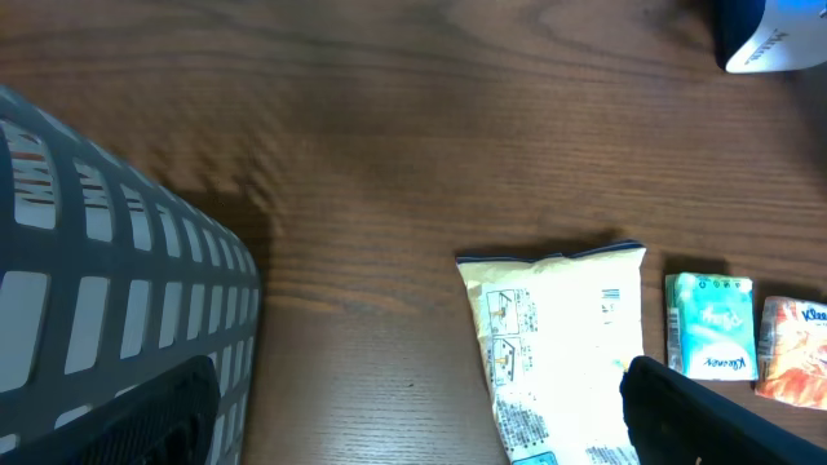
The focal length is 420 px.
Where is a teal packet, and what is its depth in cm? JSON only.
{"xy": [711, 341], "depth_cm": 29.1}
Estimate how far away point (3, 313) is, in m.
0.098
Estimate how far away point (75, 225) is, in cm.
12.1
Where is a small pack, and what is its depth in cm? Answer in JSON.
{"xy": [794, 320], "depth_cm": 29.4}
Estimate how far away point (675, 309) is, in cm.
30.8
